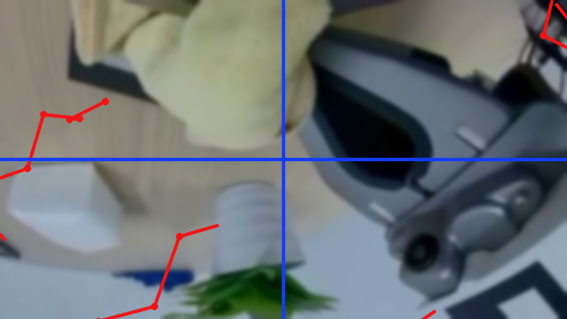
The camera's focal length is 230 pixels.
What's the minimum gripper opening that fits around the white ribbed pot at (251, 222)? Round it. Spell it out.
eight centimetres
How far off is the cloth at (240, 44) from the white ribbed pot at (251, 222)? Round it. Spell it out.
twenty centimetres
